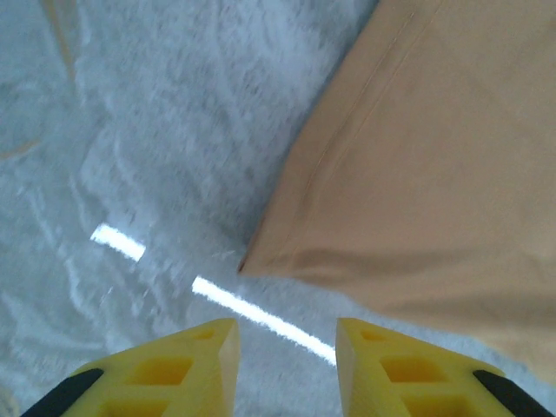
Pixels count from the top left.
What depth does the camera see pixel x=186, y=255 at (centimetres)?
12.1 cm
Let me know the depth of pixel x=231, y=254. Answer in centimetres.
12.3 cm
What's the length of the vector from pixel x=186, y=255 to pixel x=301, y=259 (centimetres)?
4.1 cm
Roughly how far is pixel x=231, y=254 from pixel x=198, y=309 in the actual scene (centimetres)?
2.5 cm
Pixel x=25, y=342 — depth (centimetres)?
12.3 cm
